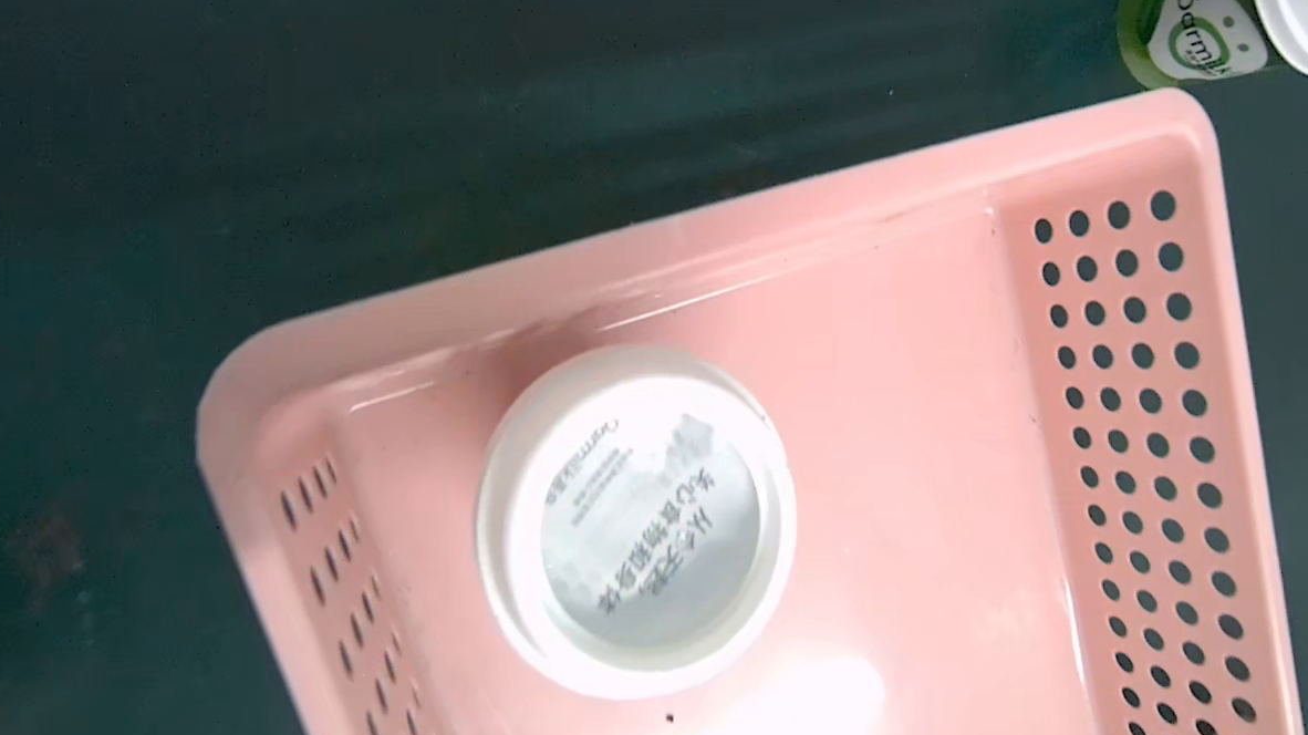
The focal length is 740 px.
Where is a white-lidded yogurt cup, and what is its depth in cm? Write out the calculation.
Position in the image: (640, 507)
Endpoints: (635, 347), (635, 697)
Apparent span = 697 - 347 = 350 px
Physical span ≈ 6.8 cm
Distance = focal length × physical span / apparent span = 740 × 6.8 / 350 = 14.4 cm
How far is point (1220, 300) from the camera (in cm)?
21.2
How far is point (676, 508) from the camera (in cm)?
16.1
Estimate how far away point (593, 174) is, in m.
0.220
